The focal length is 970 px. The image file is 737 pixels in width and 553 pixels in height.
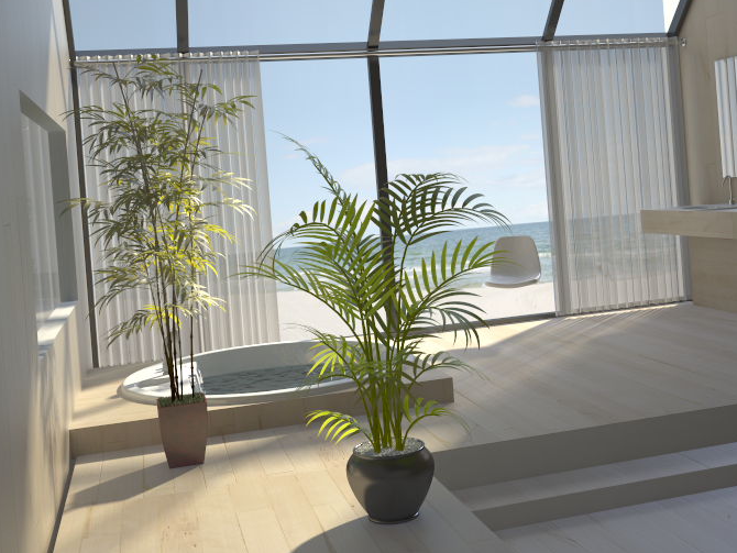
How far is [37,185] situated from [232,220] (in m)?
2.37

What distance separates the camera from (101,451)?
461cm

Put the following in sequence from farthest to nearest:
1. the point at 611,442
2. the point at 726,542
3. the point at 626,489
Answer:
1. the point at 611,442
2. the point at 626,489
3. the point at 726,542

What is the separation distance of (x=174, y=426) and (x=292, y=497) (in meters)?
0.75

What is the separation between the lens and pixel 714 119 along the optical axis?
23.3 ft

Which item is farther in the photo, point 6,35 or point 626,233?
point 626,233

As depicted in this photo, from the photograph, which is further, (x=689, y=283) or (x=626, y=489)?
(x=689, y=283)

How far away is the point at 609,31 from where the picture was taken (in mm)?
17046

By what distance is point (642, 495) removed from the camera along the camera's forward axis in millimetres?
4047

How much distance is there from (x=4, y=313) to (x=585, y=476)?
248 cm

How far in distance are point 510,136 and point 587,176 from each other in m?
10.3

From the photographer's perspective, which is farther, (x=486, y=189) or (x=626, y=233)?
(x=486, y=189)

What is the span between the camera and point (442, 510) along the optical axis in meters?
3.41

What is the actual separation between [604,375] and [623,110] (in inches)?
111

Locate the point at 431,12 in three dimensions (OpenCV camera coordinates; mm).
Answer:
(1132, -4753, 17178)

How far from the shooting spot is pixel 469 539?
3.13 meters

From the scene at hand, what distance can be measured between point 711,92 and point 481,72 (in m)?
10.4

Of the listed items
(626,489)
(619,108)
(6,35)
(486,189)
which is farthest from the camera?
(486,189)

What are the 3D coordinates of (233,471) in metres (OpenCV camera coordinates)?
(-0.55, 0.79, 4.12)

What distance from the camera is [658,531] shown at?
374 cm

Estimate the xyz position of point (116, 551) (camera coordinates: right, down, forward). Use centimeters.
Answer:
(-82, 89, 333)

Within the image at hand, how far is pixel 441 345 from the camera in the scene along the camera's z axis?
261 inches

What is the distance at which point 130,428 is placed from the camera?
4634 mm
